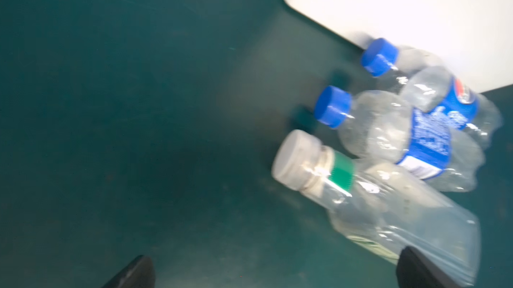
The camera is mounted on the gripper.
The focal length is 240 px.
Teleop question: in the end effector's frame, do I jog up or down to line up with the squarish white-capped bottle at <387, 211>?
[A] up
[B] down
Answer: B
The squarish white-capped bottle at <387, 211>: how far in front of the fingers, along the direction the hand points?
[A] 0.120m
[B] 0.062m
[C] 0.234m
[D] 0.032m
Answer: B
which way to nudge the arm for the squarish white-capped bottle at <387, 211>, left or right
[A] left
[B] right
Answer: B
